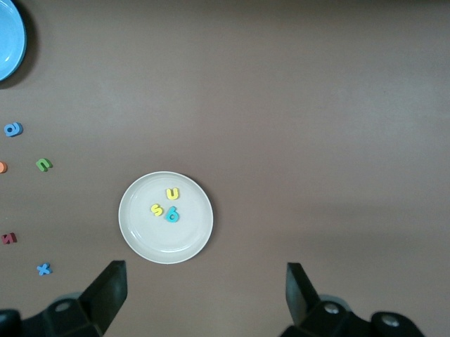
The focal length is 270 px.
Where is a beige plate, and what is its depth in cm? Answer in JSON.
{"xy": [151, 242], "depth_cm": 59.2}
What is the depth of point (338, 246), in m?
0.58
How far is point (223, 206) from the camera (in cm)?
58.2
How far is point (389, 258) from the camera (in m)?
0.58
